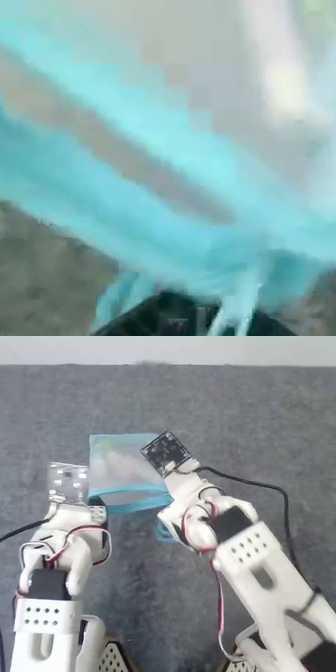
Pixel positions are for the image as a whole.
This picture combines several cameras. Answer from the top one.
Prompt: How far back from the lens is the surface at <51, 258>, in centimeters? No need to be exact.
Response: Approximately 22 centimeters.

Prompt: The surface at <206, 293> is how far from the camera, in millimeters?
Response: Approximately 119 millimeters.

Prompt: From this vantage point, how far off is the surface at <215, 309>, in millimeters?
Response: Approximately 118 millimeters.

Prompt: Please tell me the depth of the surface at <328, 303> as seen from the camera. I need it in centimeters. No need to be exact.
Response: Approximately 21 centimeters.

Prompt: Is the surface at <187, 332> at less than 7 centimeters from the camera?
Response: No.

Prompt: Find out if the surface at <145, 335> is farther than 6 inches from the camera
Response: No.

